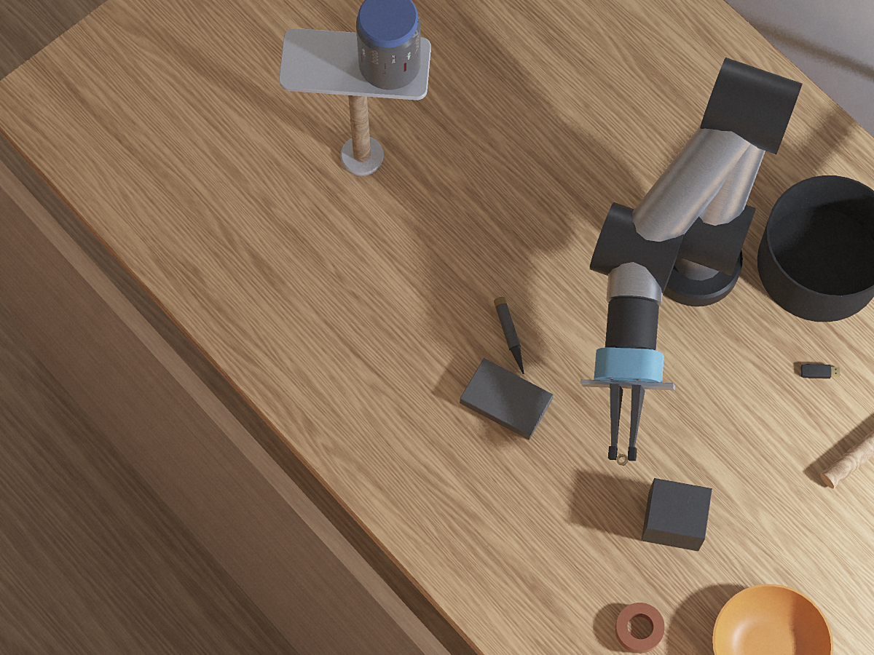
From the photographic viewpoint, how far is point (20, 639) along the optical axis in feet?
10.730

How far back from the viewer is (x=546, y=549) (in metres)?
2.436

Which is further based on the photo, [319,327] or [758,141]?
[319,327]

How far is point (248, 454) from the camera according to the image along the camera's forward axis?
2.103 metres

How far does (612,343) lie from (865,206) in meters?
0.413

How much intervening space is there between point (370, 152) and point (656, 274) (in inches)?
17.58

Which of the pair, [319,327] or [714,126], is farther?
[319,327]

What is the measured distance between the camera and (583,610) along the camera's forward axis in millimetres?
2410

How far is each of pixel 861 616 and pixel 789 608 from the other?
9.4 centimetres

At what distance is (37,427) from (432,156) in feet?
3.660

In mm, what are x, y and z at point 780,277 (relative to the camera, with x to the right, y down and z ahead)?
(438, -64, 2483)

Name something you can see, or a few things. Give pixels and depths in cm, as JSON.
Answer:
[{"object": "plug", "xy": [819, 371], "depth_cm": 250.9}]

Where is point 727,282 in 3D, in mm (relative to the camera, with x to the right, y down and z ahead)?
(376, -59, 2525)

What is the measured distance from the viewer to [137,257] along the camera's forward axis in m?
2.572

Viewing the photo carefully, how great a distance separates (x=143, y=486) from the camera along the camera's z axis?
3.364m

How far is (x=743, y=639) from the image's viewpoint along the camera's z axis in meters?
2.393

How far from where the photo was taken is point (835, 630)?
2402 millimetres

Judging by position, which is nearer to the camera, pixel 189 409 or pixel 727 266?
pixel 189 409
